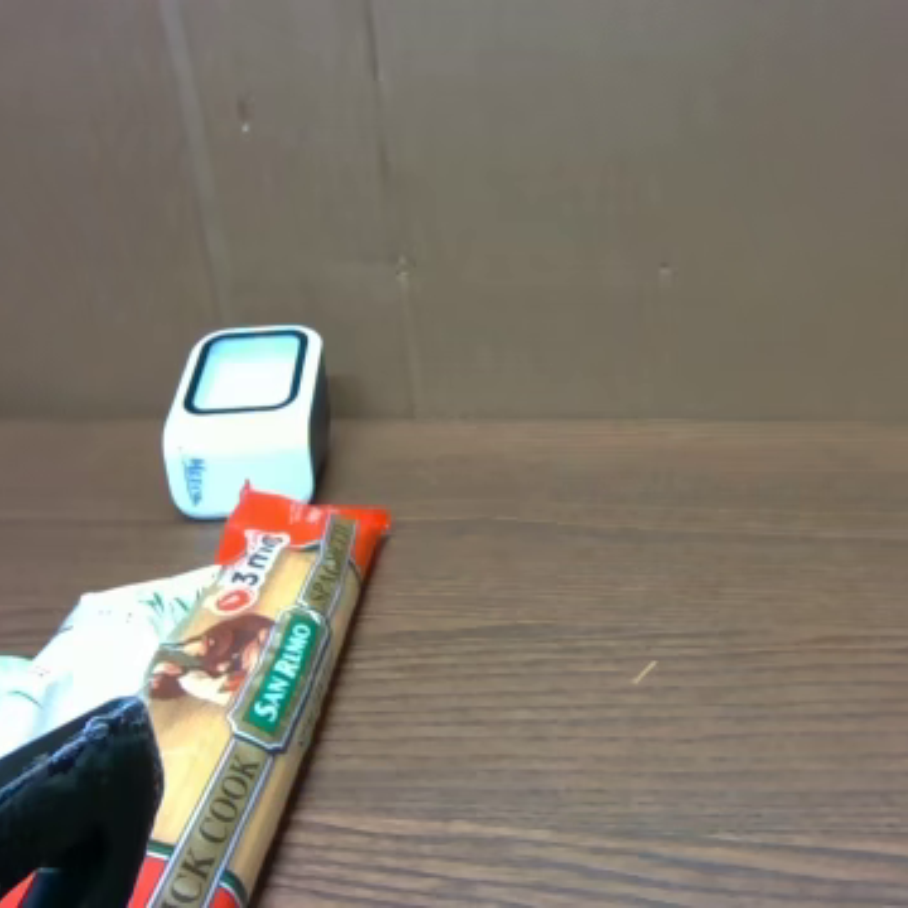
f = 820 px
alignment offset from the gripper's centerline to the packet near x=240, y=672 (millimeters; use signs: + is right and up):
-127, -148
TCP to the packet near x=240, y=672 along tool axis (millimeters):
191
